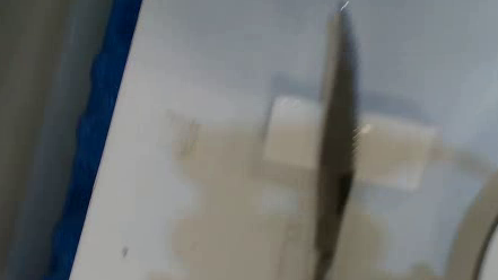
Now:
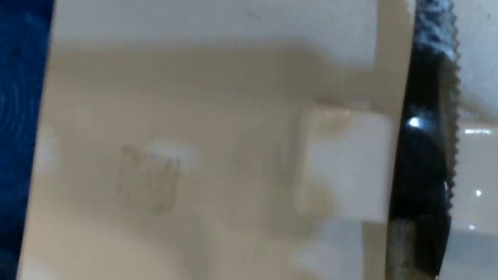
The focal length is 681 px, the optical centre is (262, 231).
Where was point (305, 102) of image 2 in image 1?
[276, 92]
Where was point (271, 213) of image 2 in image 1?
[250, 161]
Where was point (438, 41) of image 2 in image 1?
[352, 63]
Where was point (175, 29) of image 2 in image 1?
[204, 43]
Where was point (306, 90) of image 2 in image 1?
[277, 86]
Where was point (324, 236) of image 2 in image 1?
[281, 178]
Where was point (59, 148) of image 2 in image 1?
[128, 110]
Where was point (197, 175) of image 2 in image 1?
[207, 133]
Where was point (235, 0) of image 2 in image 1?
[240, 28]
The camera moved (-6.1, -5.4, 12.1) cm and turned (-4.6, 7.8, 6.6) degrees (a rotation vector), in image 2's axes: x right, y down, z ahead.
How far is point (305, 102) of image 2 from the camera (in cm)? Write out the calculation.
In image 1: (276, 92)
Lens distortion: small
With the camera's turn undone = (276, 92) rotated by (4.6, -7.8, -6.6) degrees = (163, 37)
Shift in x = 163 - 305 = -142 px
Pixels from centre = 163 - 262 = -99 px
Depth = (focal length * move right - pixels from centre * move ahead) / shift = (681 * (-6.1) - (-99) * 12.1) / (-142) = (-4154.1 - (-1197.9)) / (-142) = -2956.2 / (-142) = 20.8 cm
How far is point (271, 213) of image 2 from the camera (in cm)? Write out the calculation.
In image 1: (250, 161)
Lens distortion: small
With the camera's turn undone = (250, 161) rotated by (4.6, -7.8, -6.6) degrees = (145, 111)
Shift in x = 145 - 271 = -126 px
Pixels from centre = 145 - 262 = -117 px
Depth = (focal length * move right - pixels from centre * move ahead) / shift = (681 * (-6.1) - (-117) * 12.1) / (-126) = (-4154.1 - (-1415.7)) / (-126) = -2738.4 / (-126) = 21.7 cm
